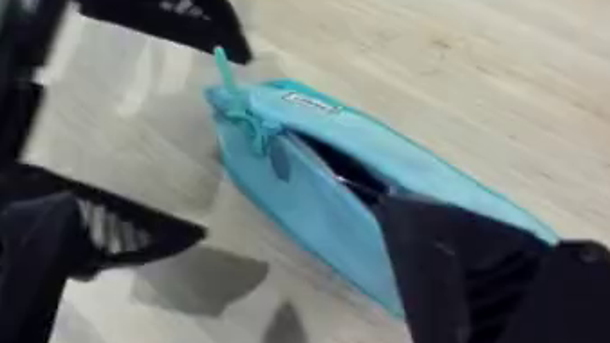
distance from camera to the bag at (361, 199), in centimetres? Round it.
32 centimetres or so.
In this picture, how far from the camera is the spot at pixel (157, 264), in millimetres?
429 millimetres or so.
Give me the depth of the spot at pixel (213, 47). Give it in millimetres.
I'd say 355 millimetres.
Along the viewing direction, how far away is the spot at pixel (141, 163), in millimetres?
457 millimetres or so.
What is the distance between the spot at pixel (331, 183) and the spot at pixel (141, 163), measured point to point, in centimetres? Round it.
approx 19 centimetres
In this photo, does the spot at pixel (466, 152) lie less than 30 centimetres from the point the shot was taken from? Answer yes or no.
no
